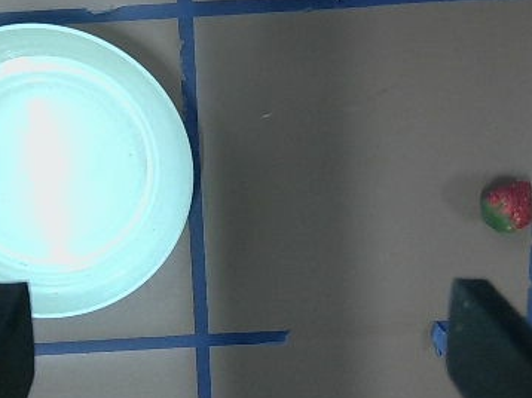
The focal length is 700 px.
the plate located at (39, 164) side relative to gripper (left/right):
left
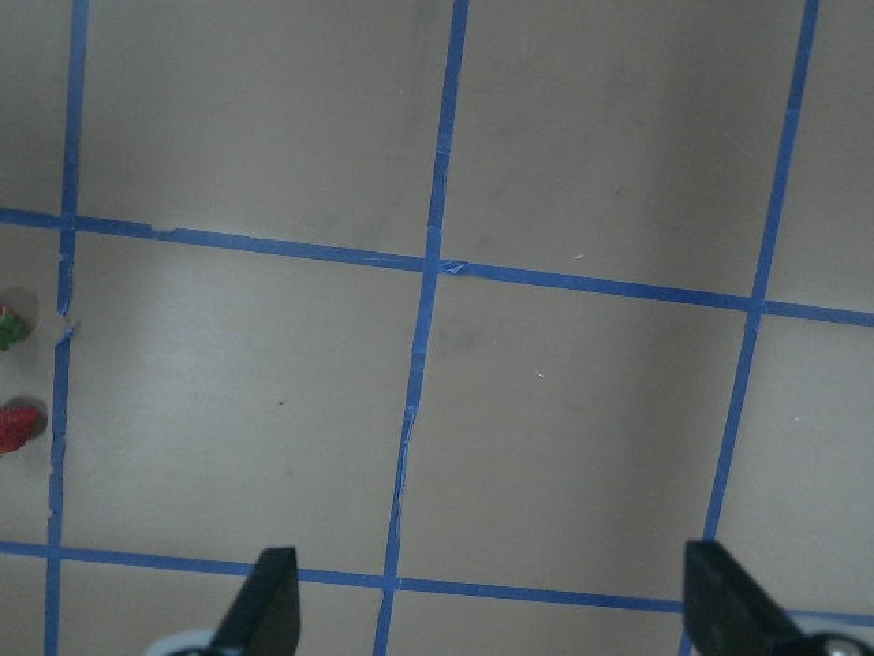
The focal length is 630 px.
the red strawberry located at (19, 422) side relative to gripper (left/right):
left
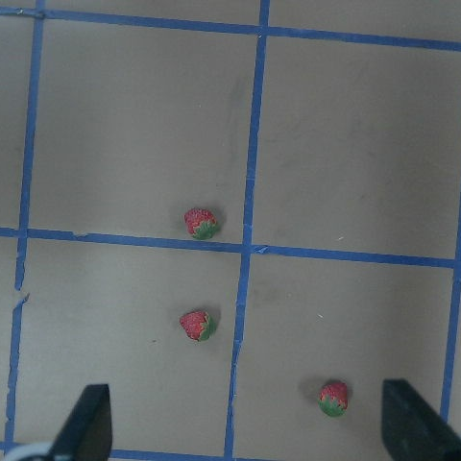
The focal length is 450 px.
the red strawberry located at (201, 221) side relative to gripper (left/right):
left
